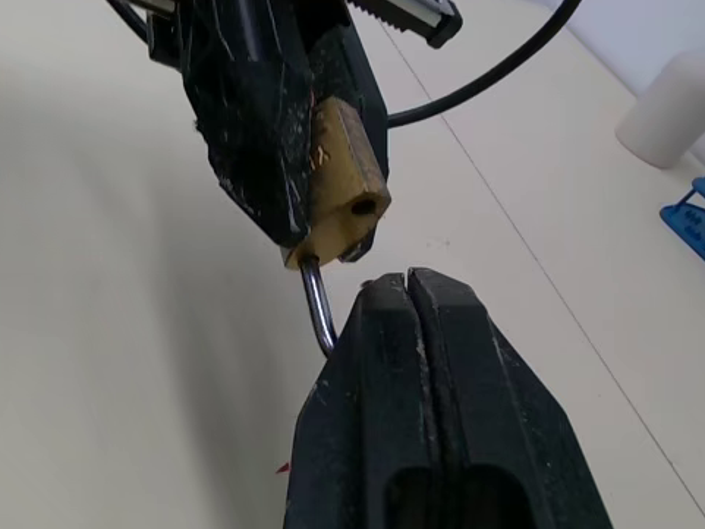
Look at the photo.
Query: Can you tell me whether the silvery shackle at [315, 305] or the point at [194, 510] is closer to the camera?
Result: the silvery shackle at [315, 305]
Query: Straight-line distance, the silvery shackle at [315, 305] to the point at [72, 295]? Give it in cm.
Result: approx. 19cm
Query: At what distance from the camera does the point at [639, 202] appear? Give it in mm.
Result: approx. 562mm
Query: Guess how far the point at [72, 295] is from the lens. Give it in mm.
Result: approx. 253mm
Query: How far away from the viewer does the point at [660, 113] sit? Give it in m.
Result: approx. 0.61m
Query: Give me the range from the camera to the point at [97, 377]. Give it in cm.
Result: approx. 23cm
